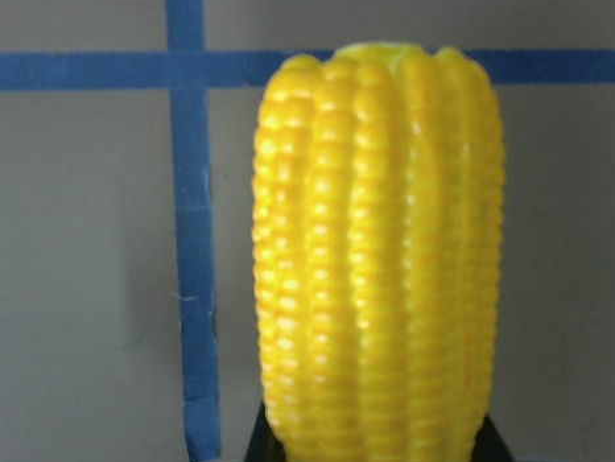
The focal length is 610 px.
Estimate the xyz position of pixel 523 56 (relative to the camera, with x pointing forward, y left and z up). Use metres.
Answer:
(0.170, -0.061, 0.050)

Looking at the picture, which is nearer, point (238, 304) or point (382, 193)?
point (382, 193)

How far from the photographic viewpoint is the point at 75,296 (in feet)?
0.55

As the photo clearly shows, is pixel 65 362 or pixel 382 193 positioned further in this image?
pixel 65 362

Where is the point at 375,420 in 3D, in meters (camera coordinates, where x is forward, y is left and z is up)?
(0.114, -0.013, -0.035)

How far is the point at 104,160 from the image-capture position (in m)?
0.16

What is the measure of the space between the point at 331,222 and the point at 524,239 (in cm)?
9.3

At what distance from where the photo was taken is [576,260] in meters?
0.18

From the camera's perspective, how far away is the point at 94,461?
0.18 metres

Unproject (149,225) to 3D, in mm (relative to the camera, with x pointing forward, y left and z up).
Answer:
(168, 43, 2)

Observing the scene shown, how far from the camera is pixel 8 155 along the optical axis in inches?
6.33

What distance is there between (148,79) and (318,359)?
91 millimetres

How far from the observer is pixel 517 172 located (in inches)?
6.92

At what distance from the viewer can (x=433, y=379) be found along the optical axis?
0.373 ft

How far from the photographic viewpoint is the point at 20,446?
0.570 ft

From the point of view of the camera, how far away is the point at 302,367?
0.12m

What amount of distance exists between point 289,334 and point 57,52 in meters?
0.10

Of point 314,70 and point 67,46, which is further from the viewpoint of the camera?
point 67,46

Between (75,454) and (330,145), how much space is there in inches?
4.92

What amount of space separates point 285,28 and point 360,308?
0.288ft
